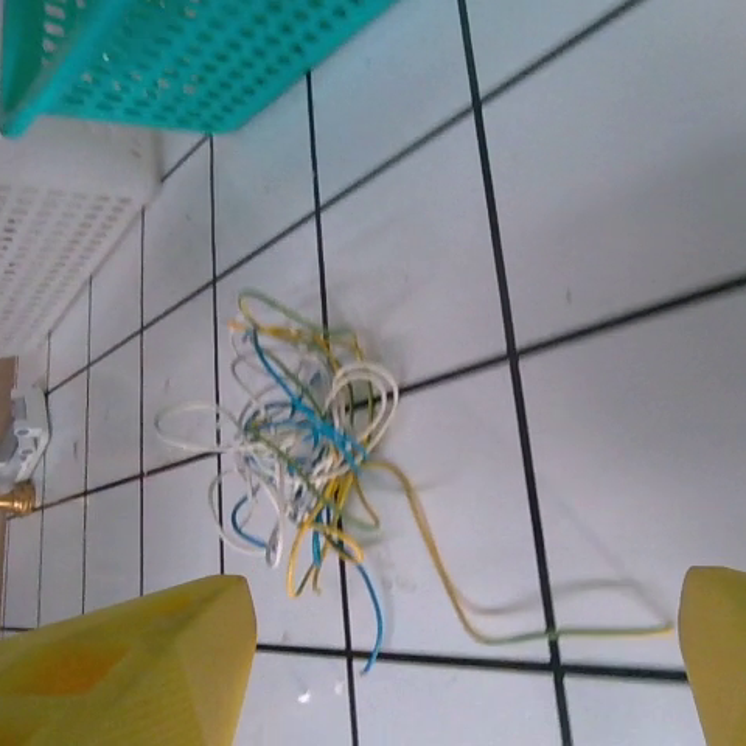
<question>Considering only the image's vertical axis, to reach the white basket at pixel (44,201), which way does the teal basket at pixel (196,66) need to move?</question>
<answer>down</answer>
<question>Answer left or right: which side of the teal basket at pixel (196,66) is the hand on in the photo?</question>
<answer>right</answer>
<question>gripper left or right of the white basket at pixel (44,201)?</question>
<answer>right</answer>
